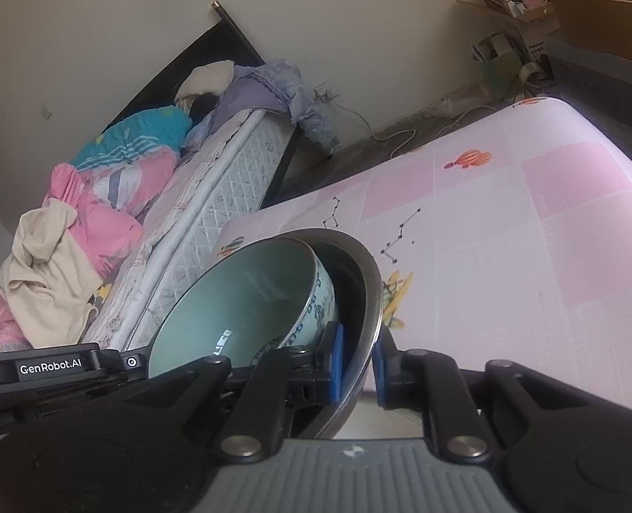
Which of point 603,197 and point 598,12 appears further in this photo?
point 598,12

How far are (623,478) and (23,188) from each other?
3.536 metres

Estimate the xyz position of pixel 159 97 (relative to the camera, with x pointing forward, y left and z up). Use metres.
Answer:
(1.798, 0.846, 0.826)

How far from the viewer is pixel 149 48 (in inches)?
66.08

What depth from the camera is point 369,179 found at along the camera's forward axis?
54.1 cm

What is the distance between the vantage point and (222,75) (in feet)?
5.291

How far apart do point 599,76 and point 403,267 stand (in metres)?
0.653

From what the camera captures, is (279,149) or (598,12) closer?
(598,12)

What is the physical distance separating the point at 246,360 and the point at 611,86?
81.5 centimetres

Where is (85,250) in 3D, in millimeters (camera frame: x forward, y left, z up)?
(931, 640, 10)

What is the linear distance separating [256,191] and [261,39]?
0.849 meters

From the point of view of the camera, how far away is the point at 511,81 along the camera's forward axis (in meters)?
1.224

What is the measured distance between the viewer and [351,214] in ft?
1.632

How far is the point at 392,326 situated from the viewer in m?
0.325

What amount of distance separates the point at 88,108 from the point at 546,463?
2572 millimetres

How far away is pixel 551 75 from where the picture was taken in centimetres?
105.5

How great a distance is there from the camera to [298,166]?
1.949 meters

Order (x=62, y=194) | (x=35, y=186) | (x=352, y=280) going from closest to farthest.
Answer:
1. (x=352, y=280)
2. (x=62, y=194)
3. (x=35, y=186)

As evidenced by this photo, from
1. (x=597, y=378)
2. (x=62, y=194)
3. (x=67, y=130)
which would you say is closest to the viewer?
(x=597, y=378)

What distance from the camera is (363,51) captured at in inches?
61.97

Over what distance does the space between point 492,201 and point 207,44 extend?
1744 millimetres

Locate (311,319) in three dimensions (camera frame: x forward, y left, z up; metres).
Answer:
(0.147, 0.002, -0.024)

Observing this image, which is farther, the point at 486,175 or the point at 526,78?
the point at 526,78
